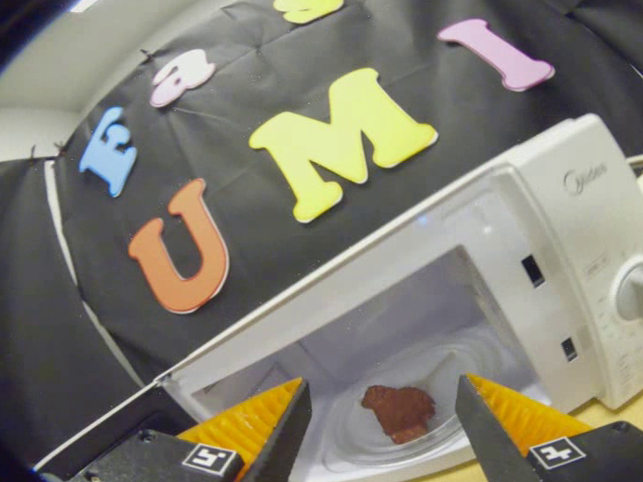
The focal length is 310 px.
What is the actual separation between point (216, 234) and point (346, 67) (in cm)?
55.6

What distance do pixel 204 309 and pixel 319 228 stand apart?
1.187 ft

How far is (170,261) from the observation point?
2.268 ft

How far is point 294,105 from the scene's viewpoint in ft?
2.155

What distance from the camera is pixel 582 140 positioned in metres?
0.111

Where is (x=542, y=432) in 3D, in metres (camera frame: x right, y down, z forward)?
(0.075, 0.076, 0.062)

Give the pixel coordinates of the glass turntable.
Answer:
[367, 448]

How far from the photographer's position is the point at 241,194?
0.675 metres

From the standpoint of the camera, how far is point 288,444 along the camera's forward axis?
9.5 cm

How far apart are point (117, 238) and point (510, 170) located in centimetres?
89.0

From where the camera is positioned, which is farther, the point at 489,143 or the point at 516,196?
the point at 489,143

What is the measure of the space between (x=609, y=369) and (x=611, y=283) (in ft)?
0.290

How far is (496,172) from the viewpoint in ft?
0.466

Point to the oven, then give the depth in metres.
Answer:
(589,202), 0.111 metres

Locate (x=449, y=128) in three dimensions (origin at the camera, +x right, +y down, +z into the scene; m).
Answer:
(0.259, -0.277, 0.549)

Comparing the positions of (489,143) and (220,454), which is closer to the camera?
(220,454)

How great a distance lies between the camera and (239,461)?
65 mm

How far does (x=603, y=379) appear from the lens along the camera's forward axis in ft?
0.414
